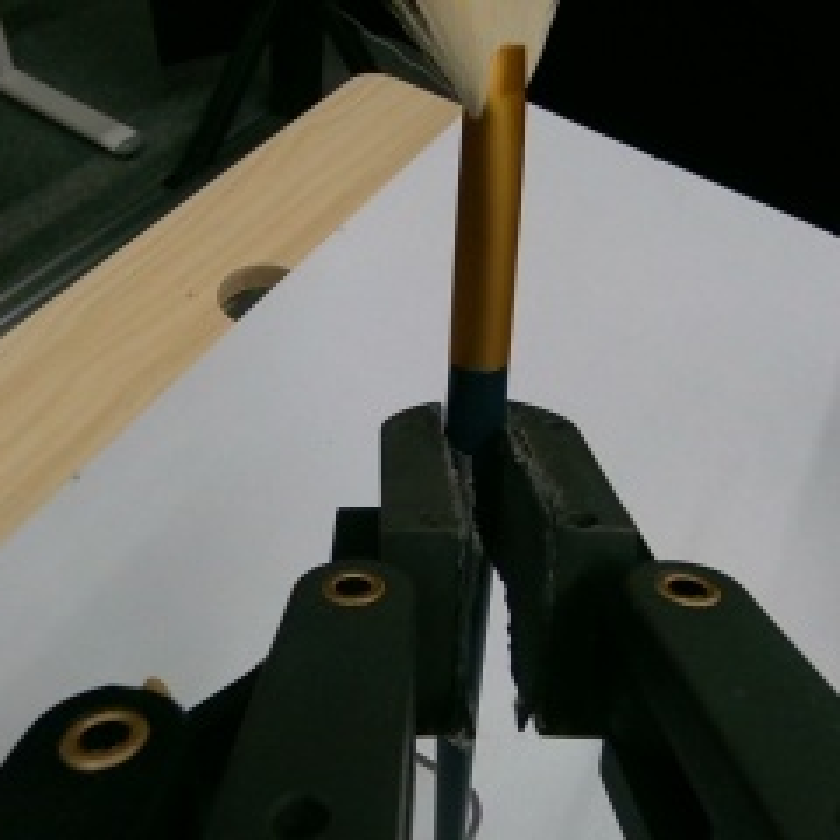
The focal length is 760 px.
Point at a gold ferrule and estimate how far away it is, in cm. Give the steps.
Pixel: (491, 169)
Endpoints: (480, 370), (498, 52)
Apparent size = sqrt((498 - 480)^2 + (370 - 52)^2) = 319 px
True size ≈ 3.6 cm
Depth = focal length * true size / apparent size = 760 * 3.6 / 319 = 8.6 cm
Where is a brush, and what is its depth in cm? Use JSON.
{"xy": [481, 36], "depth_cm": 8.3}
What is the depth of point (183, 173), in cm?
144.6
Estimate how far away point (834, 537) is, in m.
0.342
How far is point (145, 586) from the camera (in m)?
0.288
